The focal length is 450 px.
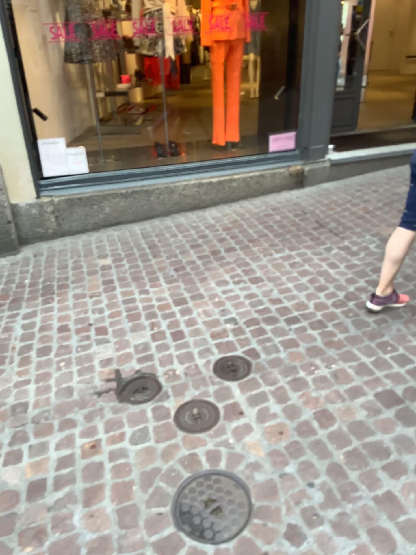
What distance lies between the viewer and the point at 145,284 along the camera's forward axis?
3.14 metres

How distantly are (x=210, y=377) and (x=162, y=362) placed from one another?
0.94 feet

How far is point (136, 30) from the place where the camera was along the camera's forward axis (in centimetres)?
374

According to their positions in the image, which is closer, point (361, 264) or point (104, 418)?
point (104, 418)

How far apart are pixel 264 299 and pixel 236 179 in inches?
71.2

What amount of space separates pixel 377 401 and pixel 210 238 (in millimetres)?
2014

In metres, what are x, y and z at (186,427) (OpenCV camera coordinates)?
(-0.09, 0.69, 2.00)

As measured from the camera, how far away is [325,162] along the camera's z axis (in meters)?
4.54

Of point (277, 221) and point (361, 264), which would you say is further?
point (277, 221)

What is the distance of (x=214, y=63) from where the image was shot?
430cm

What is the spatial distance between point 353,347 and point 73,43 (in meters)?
3.18

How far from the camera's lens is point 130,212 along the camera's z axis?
407 cm

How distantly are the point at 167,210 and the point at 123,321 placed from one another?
165 cm

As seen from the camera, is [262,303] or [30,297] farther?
[30,297]

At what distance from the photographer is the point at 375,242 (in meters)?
3.40

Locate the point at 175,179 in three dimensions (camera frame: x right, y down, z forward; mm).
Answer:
(-288, -834, 4129)

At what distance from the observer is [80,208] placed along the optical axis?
3922 mm

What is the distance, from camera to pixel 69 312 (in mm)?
2895

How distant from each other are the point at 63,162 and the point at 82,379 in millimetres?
2250

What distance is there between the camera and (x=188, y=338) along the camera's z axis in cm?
257

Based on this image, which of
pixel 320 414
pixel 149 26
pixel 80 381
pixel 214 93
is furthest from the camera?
pixel 214 93

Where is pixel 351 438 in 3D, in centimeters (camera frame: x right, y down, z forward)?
(59, 68, 185)

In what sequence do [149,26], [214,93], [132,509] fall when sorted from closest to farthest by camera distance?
[132,509], [149,26], [214,93]
